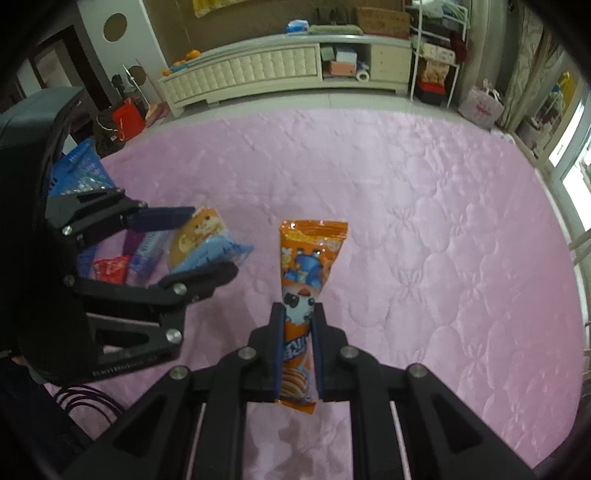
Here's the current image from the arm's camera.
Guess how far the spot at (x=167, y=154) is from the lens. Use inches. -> roughly 13.0 in
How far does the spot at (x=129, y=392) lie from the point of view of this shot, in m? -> roughly 0.159 m
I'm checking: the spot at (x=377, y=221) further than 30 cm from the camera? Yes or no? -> no
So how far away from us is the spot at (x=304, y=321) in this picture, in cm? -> roughly 9.9 cm
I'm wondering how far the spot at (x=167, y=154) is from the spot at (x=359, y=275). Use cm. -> roughly 37.4 cm
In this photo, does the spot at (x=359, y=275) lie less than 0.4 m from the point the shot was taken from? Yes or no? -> yes
